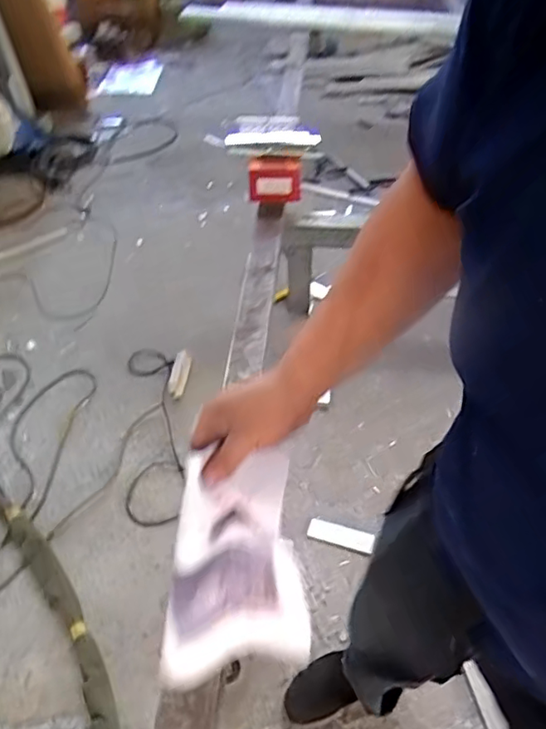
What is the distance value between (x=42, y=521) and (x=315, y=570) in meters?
0.69

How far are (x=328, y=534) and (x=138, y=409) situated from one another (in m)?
0.74

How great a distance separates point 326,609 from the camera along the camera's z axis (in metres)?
1.33

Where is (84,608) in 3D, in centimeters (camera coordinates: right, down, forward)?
(-43.1, 55.6, 133.0)

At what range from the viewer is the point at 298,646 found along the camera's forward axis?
0.63 metres

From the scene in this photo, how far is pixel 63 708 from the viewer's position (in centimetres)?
119.5

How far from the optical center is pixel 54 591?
1336 millimetres

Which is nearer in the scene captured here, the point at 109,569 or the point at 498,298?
the point at 498,298

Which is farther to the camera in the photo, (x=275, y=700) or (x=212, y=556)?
(x=275, y=700)

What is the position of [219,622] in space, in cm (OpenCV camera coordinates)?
(-5.7, 27.3, 61.7)

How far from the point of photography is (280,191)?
181.8cm

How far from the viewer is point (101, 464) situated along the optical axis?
5.270ft

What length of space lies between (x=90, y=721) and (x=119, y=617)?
213mm

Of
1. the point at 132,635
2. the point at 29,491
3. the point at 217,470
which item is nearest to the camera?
the point at 217,470

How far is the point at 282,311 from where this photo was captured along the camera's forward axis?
223.5 cm

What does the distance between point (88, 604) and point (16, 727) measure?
0.26 metres

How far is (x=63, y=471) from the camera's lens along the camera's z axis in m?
1.56

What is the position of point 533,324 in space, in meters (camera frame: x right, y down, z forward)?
(0.129, -0.020, 0.289)

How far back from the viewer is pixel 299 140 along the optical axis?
5.958 ft

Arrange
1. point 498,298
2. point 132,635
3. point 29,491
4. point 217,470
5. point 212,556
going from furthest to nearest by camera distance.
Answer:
point 29,491 → point 132,635 → point 212,556 → point 217,470 → point 498,298

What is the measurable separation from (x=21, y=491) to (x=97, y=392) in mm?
362

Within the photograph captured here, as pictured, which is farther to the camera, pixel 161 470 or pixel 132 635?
pixel 161 470

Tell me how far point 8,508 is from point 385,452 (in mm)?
1030
